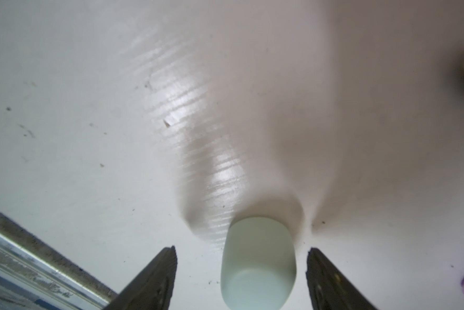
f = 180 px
- distance from fingertips to the mint-green headset case at <257, 262>: 1.4 cm
